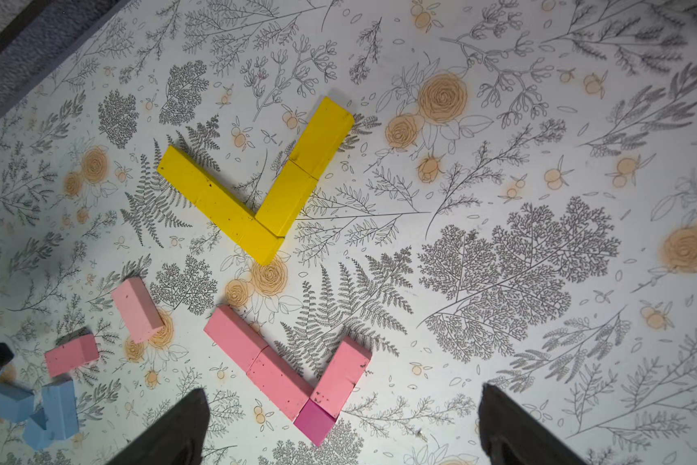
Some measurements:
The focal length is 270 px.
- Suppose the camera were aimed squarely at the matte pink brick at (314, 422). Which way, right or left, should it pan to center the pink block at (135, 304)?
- Left.
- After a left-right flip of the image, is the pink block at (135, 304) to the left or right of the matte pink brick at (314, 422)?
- Right.
